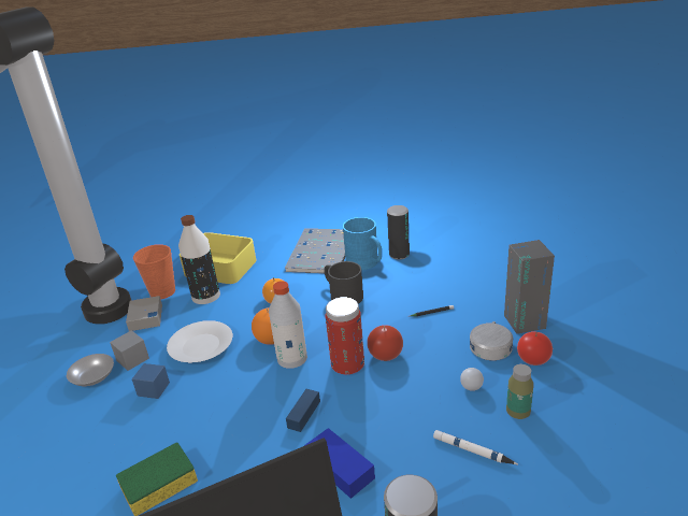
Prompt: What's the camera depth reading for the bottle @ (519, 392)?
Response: Its depth is about 3.5 feet.

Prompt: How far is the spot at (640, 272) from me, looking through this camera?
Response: Roughly 4.8 feet from the viewpoint.

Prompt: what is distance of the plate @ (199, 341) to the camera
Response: Its depth is about 4.4 feet.

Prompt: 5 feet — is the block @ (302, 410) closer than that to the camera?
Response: Yes

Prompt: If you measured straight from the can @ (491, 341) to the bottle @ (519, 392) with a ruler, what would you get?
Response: The distance is about 0.6 feet.

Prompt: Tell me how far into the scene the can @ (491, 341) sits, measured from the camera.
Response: Its depth is about 4.0 feet.

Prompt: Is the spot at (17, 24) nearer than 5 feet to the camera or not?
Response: Yes

